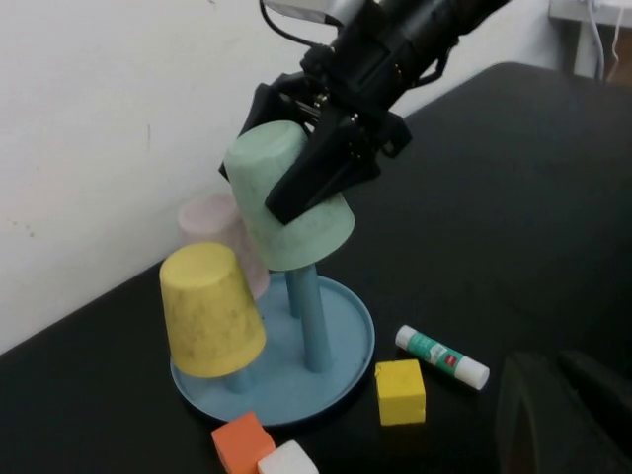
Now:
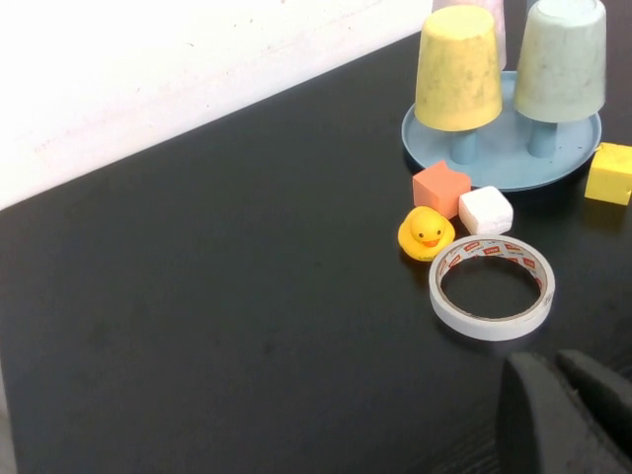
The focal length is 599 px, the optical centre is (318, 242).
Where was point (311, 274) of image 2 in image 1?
out of view
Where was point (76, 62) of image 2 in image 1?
out of view
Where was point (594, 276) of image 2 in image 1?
out of view
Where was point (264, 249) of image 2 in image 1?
out of view
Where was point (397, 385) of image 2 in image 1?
out of view
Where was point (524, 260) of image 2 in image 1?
out of view
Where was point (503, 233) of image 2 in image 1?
out of view
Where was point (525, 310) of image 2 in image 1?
out of view
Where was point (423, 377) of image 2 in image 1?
out of view
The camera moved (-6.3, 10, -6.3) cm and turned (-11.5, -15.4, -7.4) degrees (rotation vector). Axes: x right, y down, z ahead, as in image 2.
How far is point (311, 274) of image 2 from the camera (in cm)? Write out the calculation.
Match in image 1: out of view, so can't triangulate
Depth by eye: about 51.5 cm
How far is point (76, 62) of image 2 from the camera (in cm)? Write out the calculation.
Match in image 1: out of view, so can't triangulate
Depth by eye: about 60.3 cm
